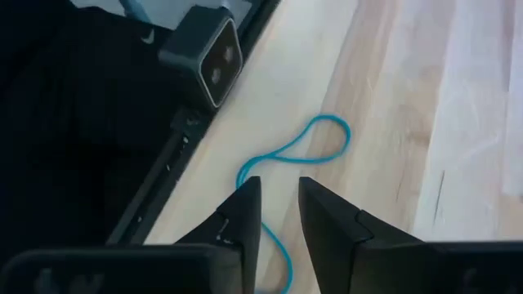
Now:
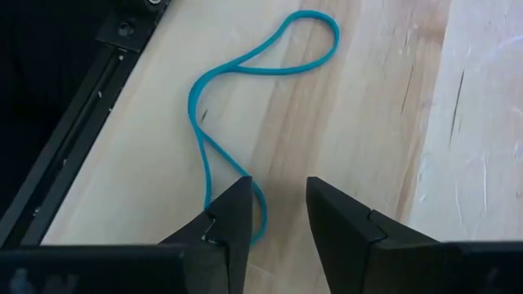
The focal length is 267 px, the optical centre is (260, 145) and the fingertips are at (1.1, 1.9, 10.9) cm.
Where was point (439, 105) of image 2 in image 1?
[425, 196]
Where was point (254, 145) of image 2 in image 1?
[284, 217]
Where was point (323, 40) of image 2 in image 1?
[337, 139]
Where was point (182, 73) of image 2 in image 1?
[232, 158]
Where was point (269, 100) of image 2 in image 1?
[295, 182]
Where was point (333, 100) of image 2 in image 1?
[344, 186]
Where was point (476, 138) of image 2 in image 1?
[455, 222]
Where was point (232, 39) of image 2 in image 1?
[268, 135]
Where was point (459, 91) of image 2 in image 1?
[441, 184]
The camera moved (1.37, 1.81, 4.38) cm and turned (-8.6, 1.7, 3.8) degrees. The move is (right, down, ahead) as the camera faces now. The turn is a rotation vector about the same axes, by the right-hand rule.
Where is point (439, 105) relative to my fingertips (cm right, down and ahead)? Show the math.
Match in image 1: (425, 196)
Lens distortion: small
With the camera's turn undone = (425, 196) rotated by (8.6, -1.7, -3.8) degrees = (414, 144)
Parallax in y = 144 - 105 = 39 px
Pixels from centre = 144 - 145 = -1 px
Depth = (focal length × move down - pixels from centre × move ahead) / parallax = (267 × 1.81 - (-1) × 4.38) / 39 = (483.27 - (-4.38)) / 39 = 487.65 / 39 = 12.5 cm
Right of the camera = (x - centre x) × depth / focal length = (439 - 260) × 12.5 / 267 = 8.4 cm
Down from the camera = (y - centre y) × depth / focal length = (105 - 145) × 12.5 / 267 = -1.9 cm
Offset = (right, down, depth) - fingertips = (8.4, -1.9, 12.5) - (1.1, 1.9, 10.9) = (7.3, -3.8, 1.6) cm
Would closing now pinch that exact spot? no
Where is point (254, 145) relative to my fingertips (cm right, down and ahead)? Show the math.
Match in image 1: (284, 217)
Lens distortion: small
With the camera's turn undone = (284, 217) rotated by (8.6, -1.7, -3.8) degrees = (279, 174)
Parallax in y = 174 - 145 = 29 px
Pixels from centre = 174 - 145 = 29 px
Depth = (focal length × move down - pixels from centre × move ahead) / parallax = (267 × 1.81 - 29 × 4.38) / 29 = (483.27 - 127.02) / 29 = 356.25 / 29 = 12.3 cm
Right of the camera = (x - centre x) × depth / focal length = (254 - 260) × 12.3 / 267 = -0.3 cm
Down from the camera = (y - centre y) × depth / focal length = (145 - 145) × 12.3 / 267 = 0.0 cm
Offset = (right, down, depth) - fingertips = (-0.3, 0.0, 12.3) - (1.1, 1.9, 10.9) = (-1.4, -1.9, 1.4) cm
Would closing now pinch that exact spot? no
